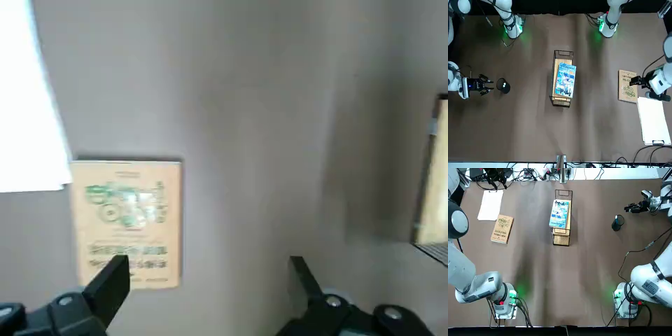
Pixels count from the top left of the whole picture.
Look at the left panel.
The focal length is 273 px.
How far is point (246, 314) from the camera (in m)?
0.552
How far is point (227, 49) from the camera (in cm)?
41.6
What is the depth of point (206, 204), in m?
0.479
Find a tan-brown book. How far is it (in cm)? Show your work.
Position in the image: (127, 224)
Opposite edges: (74, 224), (181, 224)
Size in pixels = 181 − 74 = 107 px
True size ≈ 17.7 cm
Distance = focal length × true size / size in pixels = 273 × 17.7 / 107 = 45.2 cm
